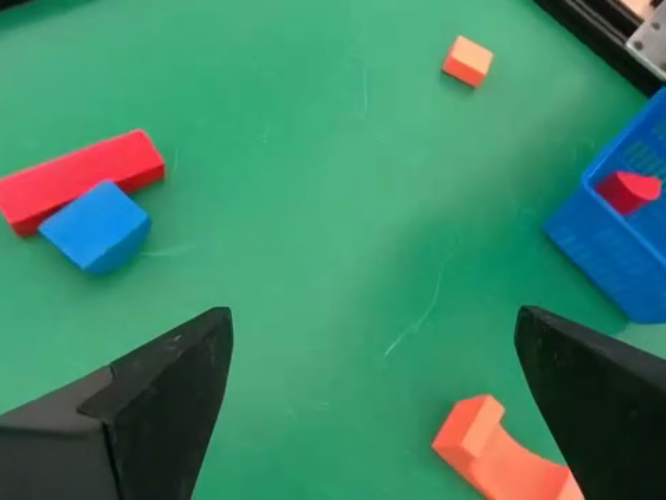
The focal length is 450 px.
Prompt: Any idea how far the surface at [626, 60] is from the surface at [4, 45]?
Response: 48.1 cm

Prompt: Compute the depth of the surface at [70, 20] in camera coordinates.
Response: 26.9 cm

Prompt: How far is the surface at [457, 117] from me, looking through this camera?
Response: 32.7 cm

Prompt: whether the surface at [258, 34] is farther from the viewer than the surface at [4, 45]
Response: Yep

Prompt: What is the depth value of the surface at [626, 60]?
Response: 40.6 cm

